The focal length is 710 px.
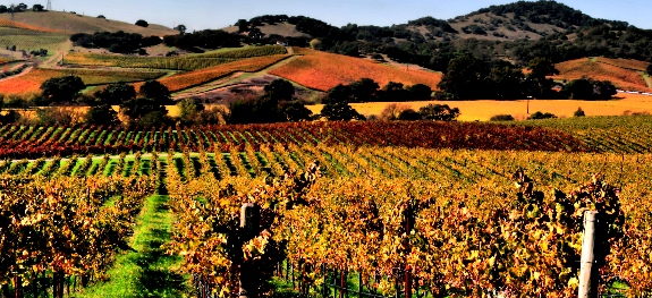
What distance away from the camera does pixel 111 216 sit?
23.5m

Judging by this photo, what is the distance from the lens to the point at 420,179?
2216 inches

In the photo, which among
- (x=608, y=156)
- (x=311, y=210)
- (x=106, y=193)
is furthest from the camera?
(x=608, y=156)

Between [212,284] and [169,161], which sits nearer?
[212,284]

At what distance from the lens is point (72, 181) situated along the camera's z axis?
4875 centimetres

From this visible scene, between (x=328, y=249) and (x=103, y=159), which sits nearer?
(x=328, y=249)

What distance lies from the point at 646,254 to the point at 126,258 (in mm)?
17785

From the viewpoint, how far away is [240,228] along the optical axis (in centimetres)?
1204

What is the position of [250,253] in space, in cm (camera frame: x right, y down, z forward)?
(-125, 172, 1157)

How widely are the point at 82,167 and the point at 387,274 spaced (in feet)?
198

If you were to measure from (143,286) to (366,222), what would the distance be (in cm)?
721

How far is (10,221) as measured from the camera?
13.7 meters

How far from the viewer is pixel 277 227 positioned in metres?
15.5

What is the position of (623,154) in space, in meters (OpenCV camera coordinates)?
(30.95, 0.68, 76.28)

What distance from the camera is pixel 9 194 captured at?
52.1ft

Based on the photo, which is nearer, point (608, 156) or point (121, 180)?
point (121, 180)

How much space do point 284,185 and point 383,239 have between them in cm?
575

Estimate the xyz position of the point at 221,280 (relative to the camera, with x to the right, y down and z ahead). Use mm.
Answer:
(-1880, 2366, 12595)

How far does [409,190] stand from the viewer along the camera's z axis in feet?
107

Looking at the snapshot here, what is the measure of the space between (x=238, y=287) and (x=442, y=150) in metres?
67.4

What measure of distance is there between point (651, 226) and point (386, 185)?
20.6m

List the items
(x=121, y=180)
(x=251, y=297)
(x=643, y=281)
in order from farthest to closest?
(x=121, y=180), (x=643, y=281), (x=251, y=297)

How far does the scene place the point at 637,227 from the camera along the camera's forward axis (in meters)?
21.2
